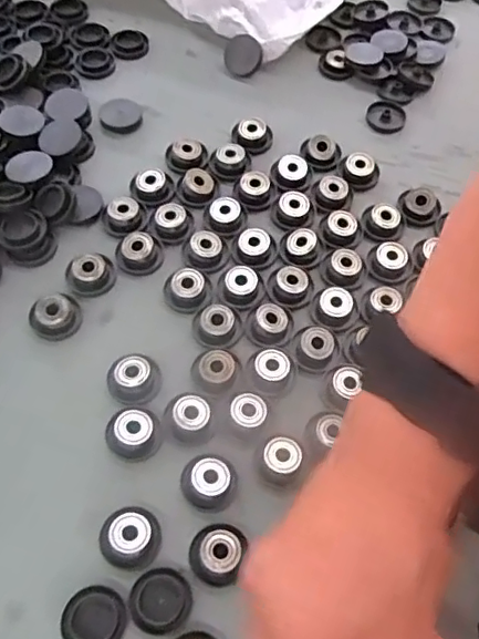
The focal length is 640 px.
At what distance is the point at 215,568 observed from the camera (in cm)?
33.3

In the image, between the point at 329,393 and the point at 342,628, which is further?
the point at 329,393

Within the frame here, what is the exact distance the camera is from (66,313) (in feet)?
1.355

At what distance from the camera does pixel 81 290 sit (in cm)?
43.0

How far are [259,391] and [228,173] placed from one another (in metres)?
0.178

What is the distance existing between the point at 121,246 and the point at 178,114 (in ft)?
0.490

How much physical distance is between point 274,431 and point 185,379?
0.211 feet

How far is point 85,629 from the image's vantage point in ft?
1.059

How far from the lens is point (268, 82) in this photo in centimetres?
55.0

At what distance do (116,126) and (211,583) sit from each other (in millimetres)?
342

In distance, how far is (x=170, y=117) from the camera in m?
0.521

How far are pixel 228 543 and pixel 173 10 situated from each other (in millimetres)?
475

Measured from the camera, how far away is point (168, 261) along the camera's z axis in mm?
445

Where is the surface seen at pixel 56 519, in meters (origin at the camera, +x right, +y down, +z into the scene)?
(-0.100, 0.110, 0.354)

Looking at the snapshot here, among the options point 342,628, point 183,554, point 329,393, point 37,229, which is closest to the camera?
point 342,628

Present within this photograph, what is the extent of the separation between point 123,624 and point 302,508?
14.1 centimetres

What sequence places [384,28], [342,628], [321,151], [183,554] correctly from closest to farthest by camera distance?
[342,628]
[183,554]
[321,151]
[384,28]

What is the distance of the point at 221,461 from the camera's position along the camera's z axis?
37.0cm

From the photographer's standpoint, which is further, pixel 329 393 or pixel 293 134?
pixel 293 134

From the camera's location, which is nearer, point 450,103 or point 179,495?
point 179,495

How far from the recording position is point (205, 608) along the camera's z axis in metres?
0.331

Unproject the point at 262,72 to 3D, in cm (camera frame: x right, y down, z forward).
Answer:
(2.0, -21.4, 55.1)

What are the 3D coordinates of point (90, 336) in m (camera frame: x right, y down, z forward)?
(-0.096, 0.011, 0.416)
